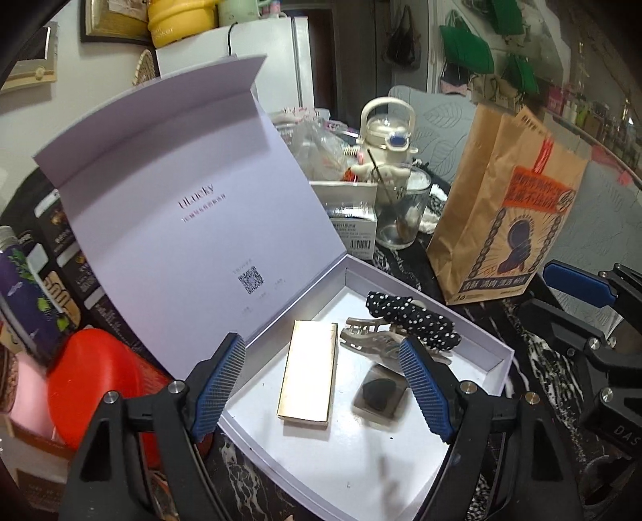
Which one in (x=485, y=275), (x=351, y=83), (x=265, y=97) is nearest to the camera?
(x=485, y=275)

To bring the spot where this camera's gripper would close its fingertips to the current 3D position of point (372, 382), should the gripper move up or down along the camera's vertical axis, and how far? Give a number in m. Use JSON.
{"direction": "down", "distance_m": 0.067}

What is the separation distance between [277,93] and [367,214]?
2.181 feet

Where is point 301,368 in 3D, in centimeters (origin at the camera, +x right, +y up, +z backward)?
(-1.7, -8.9, -21.2)

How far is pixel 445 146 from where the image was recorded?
53.4cm

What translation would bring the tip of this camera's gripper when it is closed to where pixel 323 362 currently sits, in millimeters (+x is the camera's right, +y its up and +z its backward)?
(3, -49, -86)

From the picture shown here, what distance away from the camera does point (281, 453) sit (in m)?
0.187

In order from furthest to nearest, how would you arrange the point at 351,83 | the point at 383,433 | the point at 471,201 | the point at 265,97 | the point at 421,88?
1. the point at 351,83
2. the point at 421,88
3. the point at 265,97
4. the point at 471,201
5. the point at 383,433

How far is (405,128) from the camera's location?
0.343m

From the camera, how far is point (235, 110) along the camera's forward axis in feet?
0.662

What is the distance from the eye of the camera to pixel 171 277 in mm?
173

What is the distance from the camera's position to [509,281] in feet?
0.853

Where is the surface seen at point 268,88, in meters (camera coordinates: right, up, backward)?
(-0.171, 0.607, -0.639)

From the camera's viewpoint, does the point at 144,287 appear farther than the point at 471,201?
No

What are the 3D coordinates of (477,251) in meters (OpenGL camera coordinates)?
(0.166, 0.021, -0.220)

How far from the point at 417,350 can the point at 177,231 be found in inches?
7.47

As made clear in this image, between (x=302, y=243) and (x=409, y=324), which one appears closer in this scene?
(x=409, y=324)

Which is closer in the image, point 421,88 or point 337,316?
point 337,316

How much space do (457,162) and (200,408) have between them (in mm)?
665

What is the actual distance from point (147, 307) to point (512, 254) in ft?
1.231

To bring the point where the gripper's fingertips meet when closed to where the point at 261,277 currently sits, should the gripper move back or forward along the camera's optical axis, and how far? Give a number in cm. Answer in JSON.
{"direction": "forward", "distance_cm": 9.0}

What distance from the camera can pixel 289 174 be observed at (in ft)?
0.781

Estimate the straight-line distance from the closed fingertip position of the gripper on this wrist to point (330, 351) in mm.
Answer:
102

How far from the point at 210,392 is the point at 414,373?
0.082 meters

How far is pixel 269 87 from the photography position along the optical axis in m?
0.639

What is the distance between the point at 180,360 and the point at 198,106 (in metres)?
0.236

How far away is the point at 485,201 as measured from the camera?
192 mm
